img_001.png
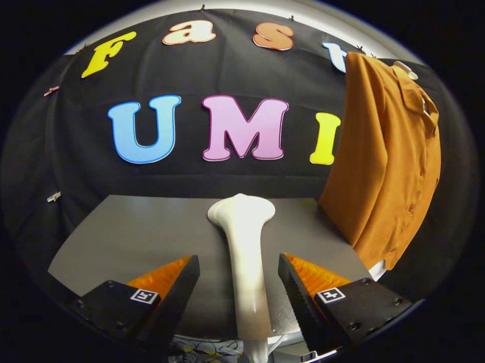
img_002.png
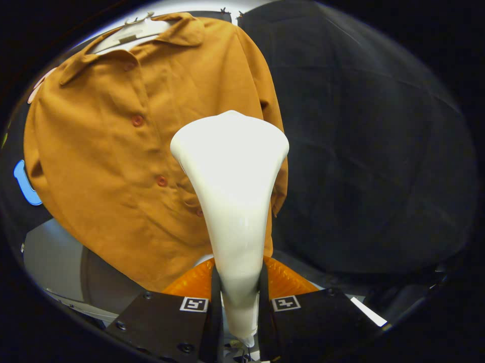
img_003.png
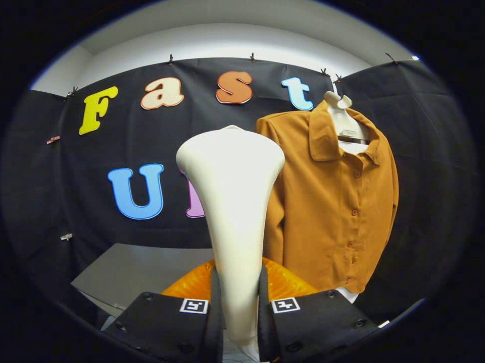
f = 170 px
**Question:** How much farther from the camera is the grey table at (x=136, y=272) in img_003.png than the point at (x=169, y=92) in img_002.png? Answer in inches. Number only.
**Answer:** 3.9

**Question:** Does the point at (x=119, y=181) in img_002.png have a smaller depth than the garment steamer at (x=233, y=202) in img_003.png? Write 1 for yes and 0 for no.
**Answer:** 0

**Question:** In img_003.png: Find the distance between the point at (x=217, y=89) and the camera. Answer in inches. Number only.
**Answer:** 27.9

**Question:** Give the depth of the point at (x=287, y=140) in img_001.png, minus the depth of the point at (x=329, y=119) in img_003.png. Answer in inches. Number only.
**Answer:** 16.1

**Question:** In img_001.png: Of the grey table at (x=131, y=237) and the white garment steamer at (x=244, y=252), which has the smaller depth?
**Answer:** white garment steamer

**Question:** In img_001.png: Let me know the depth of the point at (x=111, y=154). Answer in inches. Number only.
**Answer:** 20.4

